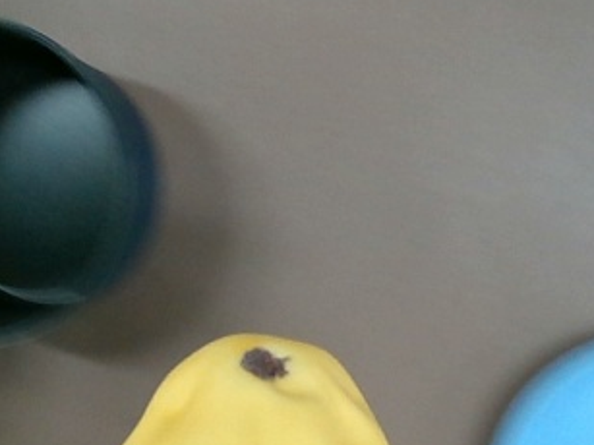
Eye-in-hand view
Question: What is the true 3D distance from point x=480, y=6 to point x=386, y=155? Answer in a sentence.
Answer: Measured in 3D, the distance from point x=480, y=6 to point x=386, y=155 is 10.1 cm.

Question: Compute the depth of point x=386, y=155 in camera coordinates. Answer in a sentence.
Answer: By my estimate, point x=386, y=155 is 44.0 cm from the camera.

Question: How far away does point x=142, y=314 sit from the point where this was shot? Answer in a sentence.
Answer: Measured from the camera, point x=142, y=314 is 46.3 cm away.

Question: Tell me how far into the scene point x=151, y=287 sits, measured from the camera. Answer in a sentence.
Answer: From the viewpoint of this photo, point x=151, y=287 is 46.1 cm away.

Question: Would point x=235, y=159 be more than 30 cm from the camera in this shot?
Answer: Yep

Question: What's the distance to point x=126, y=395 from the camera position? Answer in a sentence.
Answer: Point x=126, y=395 has a depth from the camera of 46.7 cm.

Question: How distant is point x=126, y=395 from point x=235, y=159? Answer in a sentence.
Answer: The Euclidean distance from point x=235, y=159 to point x=126, y=395 measures 16.2 cm.

